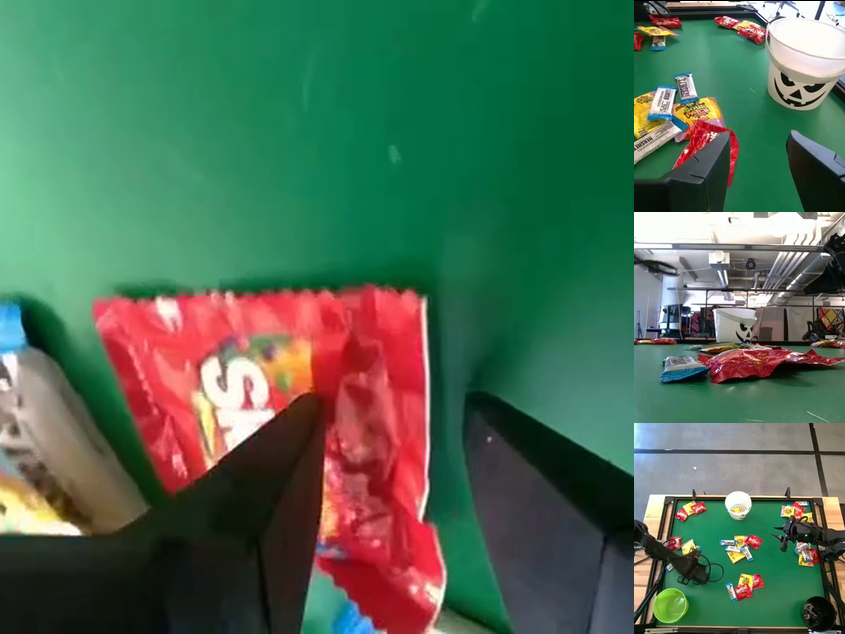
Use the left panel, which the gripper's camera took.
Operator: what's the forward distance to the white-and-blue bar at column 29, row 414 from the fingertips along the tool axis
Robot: around 2 centimetres
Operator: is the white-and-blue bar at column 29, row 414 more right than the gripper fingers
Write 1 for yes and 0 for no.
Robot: 0
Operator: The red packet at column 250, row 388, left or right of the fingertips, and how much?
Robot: 3 centimetres left
